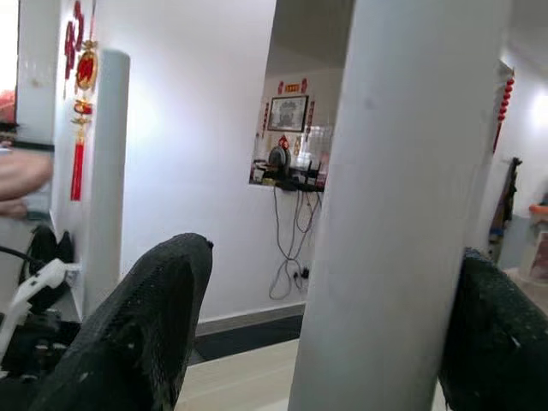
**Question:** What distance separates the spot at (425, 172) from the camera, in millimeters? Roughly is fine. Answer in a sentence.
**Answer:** It's 63 mm away.

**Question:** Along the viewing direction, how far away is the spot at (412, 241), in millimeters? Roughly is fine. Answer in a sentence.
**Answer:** That's 64 mm.

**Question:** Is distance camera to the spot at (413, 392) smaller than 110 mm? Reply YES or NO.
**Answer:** YES

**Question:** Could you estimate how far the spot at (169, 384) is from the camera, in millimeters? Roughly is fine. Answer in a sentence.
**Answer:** That's 69 mm.

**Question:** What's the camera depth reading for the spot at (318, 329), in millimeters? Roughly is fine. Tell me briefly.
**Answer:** Somewhere near 72 mm.

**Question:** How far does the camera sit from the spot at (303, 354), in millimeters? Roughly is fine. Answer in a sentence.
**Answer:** It's roughly 76 mm from the lens.

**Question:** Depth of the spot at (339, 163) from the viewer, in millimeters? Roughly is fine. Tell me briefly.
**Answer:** About 70 mm.

